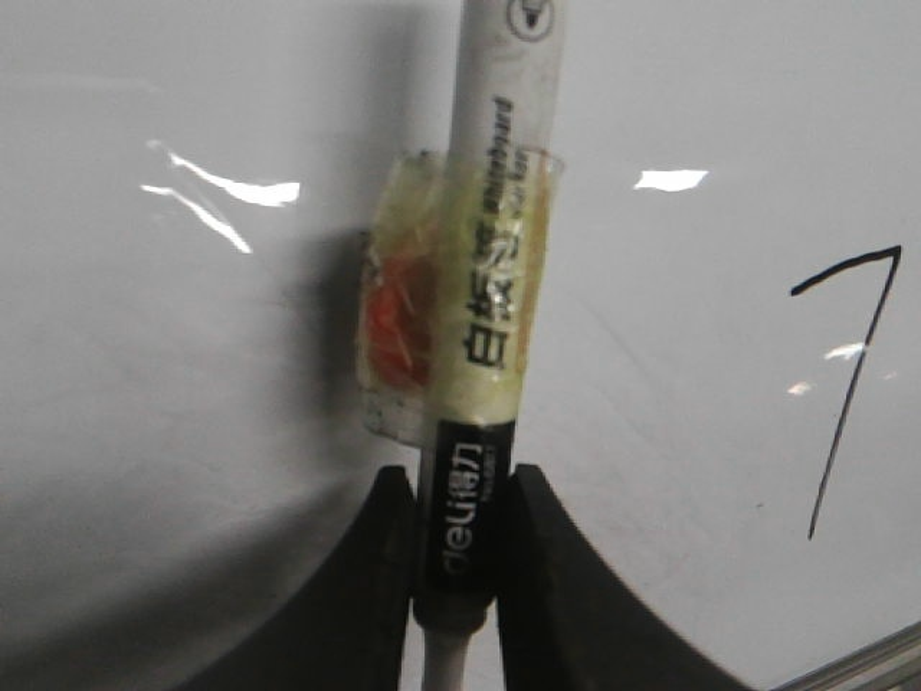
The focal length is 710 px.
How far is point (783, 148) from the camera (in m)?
0.176
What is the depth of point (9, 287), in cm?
11.0
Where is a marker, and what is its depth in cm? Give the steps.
Position in the image: (504, 172)
Edges: (433, 338), (526, 349)
Apparent span = √((526 - 433)² + (349 - 338)²) = 94 px
Physical span ≈ 1.3 cm
Depth = focal length · physical span / apparent span = 710 · 1.3 / 94 = 9.8 cm
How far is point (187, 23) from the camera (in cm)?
11.3
